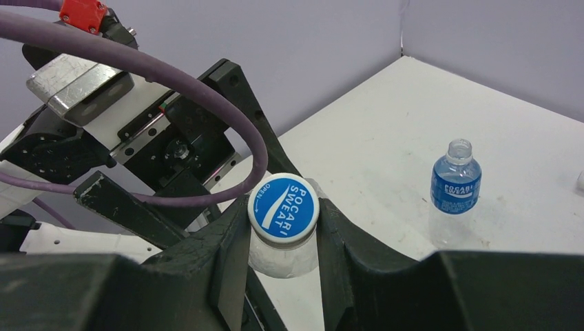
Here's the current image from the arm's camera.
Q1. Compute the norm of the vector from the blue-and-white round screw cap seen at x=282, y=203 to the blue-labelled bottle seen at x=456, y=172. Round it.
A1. 36 cm

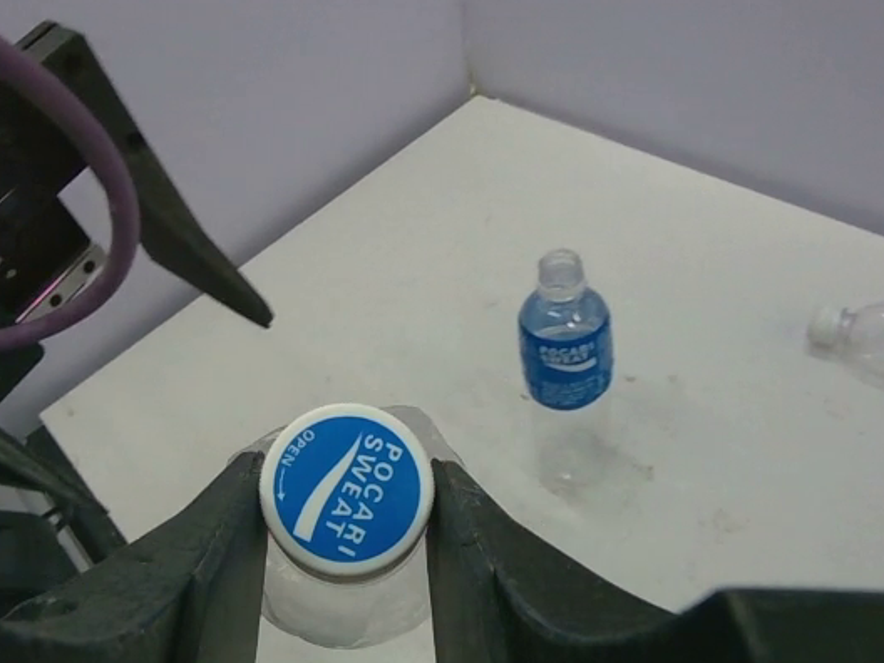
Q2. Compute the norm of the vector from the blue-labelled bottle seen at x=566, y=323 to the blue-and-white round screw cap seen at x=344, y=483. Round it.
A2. 38 cm

